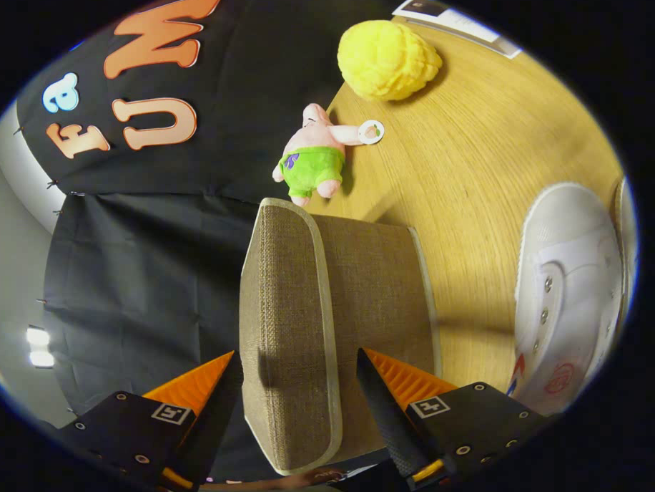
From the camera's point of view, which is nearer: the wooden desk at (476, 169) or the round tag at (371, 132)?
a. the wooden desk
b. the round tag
a. the wooden desk
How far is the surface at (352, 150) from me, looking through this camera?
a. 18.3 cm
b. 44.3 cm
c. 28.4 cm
b. 44.3 cm
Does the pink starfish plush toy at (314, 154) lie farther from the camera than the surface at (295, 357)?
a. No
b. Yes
b. Yes
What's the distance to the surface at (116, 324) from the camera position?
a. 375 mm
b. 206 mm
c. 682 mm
c. 682 mm
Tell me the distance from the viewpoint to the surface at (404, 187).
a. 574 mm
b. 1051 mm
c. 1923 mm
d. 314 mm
d. 314 mm
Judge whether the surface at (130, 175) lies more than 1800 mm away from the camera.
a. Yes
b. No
b. No
